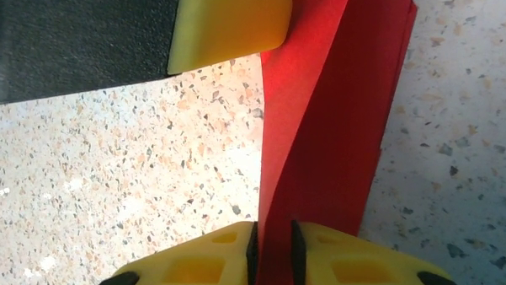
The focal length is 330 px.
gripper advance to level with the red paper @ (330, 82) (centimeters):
2.3
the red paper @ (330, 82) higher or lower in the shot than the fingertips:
higher
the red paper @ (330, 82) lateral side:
right
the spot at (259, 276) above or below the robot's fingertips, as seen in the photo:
below
